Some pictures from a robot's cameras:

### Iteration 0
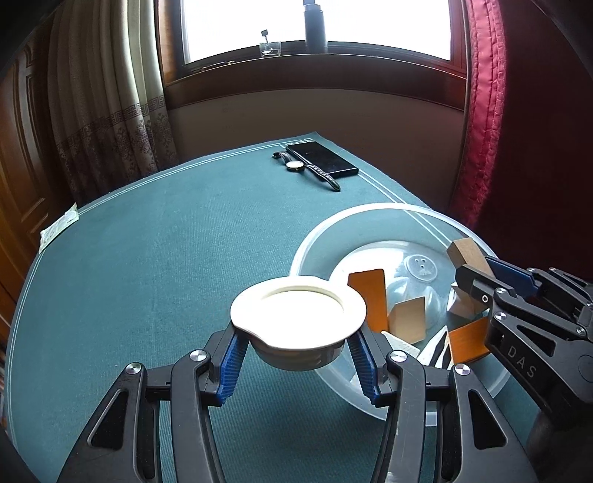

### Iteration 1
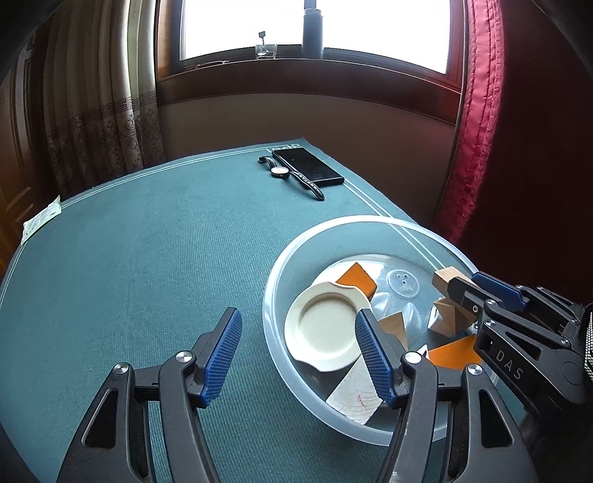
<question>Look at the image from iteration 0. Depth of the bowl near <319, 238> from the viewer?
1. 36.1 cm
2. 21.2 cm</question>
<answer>2</answer>
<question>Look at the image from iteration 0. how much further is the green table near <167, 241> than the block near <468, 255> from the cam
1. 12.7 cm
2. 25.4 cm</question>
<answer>1</answer>
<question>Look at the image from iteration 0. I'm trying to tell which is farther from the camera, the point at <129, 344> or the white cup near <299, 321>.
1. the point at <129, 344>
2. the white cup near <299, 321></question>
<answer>1</answer>
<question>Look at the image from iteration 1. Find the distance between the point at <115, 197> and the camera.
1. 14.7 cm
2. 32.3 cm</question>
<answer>2</answer>
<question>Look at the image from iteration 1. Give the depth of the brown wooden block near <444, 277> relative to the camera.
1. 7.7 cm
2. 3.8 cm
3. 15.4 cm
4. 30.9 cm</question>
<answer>3</answer>
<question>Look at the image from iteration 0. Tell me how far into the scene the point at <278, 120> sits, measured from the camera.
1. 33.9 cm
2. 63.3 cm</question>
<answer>2</answer>
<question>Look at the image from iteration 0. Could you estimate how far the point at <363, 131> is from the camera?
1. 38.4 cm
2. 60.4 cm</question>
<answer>2</answer>
